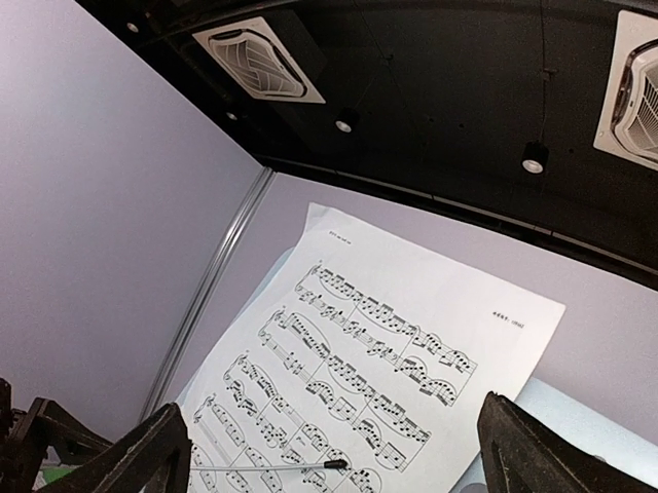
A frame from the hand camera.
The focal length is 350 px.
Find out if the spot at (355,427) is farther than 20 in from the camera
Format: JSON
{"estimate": false}

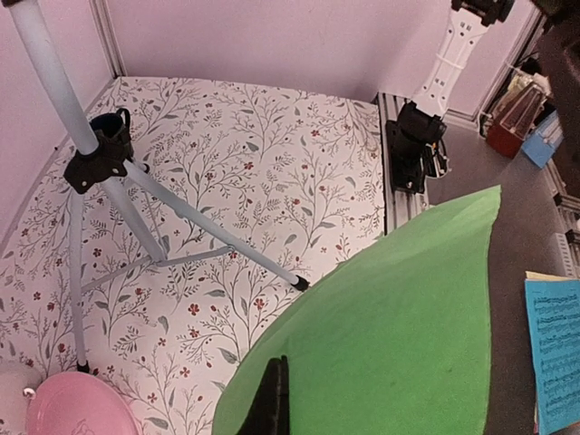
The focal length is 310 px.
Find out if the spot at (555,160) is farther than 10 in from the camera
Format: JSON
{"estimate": true}

